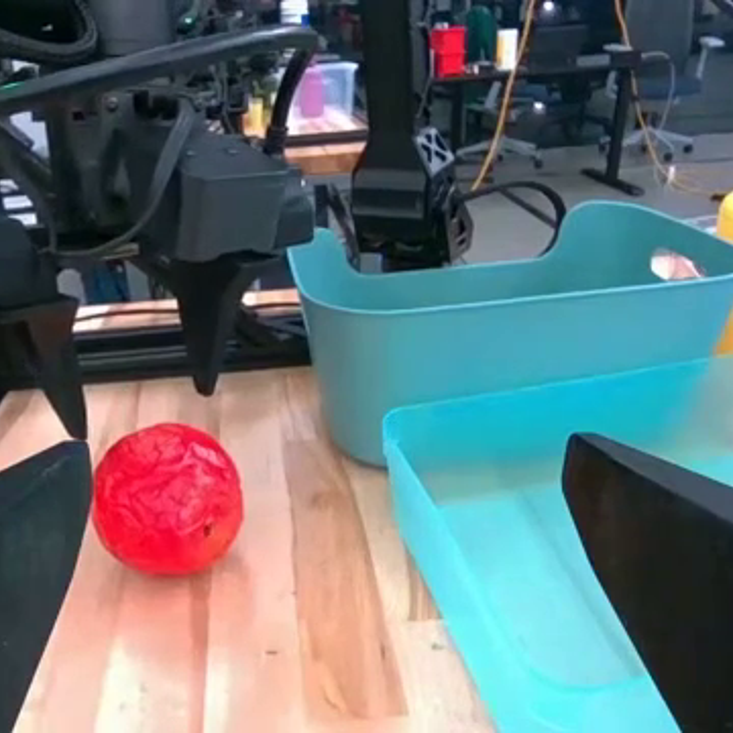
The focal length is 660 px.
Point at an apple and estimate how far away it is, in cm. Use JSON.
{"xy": [167, 495], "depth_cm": 32.4}
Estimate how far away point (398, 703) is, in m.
0.282
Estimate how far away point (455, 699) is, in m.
0.282
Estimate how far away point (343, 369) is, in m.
0.387
